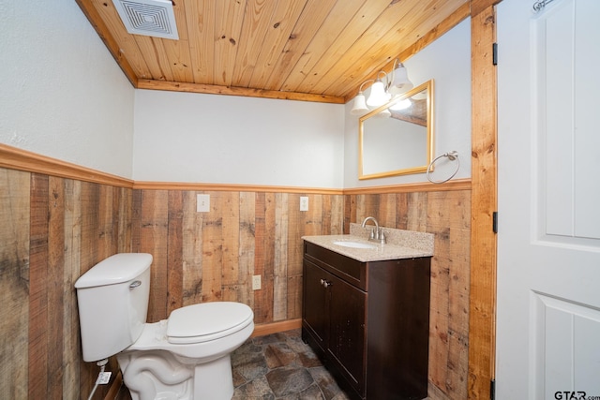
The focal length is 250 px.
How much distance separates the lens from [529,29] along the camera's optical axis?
985 mm

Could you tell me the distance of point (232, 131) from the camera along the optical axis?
2.08 metres

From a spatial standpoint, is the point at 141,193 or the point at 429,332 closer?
the point at 429,332

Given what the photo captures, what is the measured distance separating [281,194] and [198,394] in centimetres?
144

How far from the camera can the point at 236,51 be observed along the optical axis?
157 cm

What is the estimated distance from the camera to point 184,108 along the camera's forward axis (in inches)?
78.2

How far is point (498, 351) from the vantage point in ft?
3.51

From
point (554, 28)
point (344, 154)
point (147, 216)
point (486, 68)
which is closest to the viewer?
point (554, 28)

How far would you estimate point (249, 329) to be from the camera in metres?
1.38

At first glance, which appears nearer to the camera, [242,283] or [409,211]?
[409,211]

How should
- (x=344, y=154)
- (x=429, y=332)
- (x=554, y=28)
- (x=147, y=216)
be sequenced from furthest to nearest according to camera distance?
(x=344, y=154), (x=147, y=216), (x=429, y=332), (x=554, y=28)

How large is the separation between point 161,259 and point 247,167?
99 centimetres

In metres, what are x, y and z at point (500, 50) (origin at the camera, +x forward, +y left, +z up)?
(1.08, -0.88, 0.66)

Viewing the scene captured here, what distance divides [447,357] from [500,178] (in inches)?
36.8

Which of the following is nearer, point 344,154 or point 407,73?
point 407,73

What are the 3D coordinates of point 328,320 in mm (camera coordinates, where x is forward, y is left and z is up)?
(1594, -184, -780)

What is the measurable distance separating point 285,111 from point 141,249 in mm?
1613

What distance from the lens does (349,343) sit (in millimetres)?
1372

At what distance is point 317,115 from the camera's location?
2.29 meters

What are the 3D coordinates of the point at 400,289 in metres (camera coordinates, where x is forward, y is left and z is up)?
(1.31, -0.53, -0.48)

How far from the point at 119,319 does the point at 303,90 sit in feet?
6.66

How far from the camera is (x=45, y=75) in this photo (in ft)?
2.89

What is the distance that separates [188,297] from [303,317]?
3.02 ft
